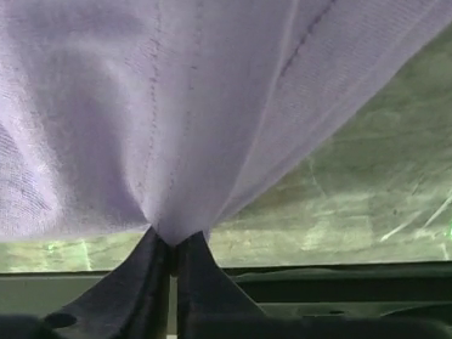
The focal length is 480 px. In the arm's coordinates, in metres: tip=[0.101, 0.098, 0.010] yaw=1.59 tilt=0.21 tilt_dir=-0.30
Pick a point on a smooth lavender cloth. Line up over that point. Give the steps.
Smooth lavender cloth: at (33, 60)
Where the gripper would land: (176, 221)
Offset right in the picture ≈ -0.023 m
Offset up in the picture ≈ 0.076 m
Picture right, in the arm's axes = (cos(yaw), sin(yaw)) = (cos(1.59), sin(1.59)) = (-0.019, 1.000)
Picture up, in the arm's axes = (-sin(yaw), cos(yaw)) = (-1.000, -0.019)
Move = offset right * picture right + offset up * picture up = -0.023 * (-0.019, 1.000) + 0.076 * (-1.000, -0.019) = (-0.076, -0.024) m
Target = tip + move = (0.101, 0.098) + (-0.076, -0.024) = (0.025, 0.074) m
Length of the move = sqrt((-0.076)^2 + (-0.024)^2) = 0.080 m
Lined up to begin with (within 0.02 m)? 0.080 >= 0.02, so no
